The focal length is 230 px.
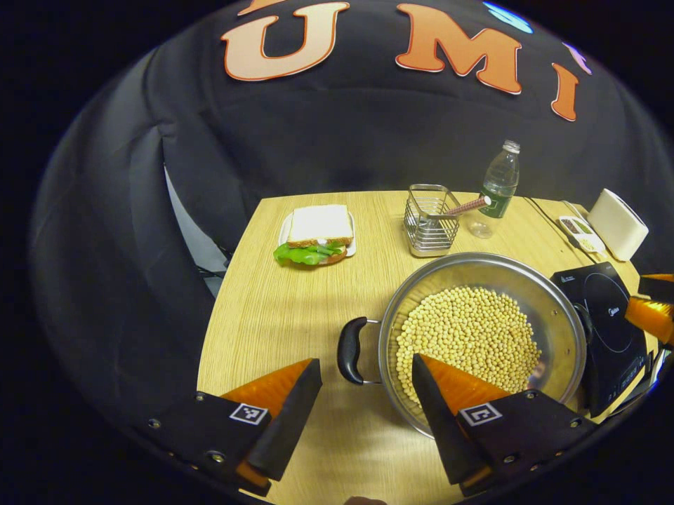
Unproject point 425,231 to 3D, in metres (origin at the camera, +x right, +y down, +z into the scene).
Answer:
(0.122, -0.034, 0.293)

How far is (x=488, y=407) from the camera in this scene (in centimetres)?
5.3

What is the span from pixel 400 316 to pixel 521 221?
41.5 cm

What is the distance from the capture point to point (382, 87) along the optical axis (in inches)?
14.01

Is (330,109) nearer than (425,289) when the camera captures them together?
No

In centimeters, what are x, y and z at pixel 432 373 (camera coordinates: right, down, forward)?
(5.5, 8.2, 10.7)

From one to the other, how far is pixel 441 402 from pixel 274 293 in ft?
0.840

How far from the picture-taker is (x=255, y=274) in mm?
320

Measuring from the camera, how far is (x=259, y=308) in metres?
0.275

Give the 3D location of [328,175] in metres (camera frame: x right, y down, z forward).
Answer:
(-0.026, -0.225, 0.549)

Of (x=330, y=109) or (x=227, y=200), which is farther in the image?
(x=227, y=200)

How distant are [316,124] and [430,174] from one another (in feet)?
1.072

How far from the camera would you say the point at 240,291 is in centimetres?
29.8

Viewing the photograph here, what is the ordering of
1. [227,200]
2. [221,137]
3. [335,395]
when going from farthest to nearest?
[227,200]
[221,137]
[335,395]

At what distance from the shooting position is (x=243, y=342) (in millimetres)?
238

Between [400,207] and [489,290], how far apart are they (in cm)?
25.4

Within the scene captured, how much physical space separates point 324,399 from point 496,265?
27.4 centimetres

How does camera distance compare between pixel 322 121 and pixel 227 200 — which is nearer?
pixel 322 121

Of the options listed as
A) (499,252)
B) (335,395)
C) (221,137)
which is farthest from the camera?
(221,137)

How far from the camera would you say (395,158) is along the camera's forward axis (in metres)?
0.502

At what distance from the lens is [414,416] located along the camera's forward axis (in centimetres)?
11.6

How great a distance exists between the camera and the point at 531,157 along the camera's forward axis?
0.419 m

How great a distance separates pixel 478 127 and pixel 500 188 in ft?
0.944
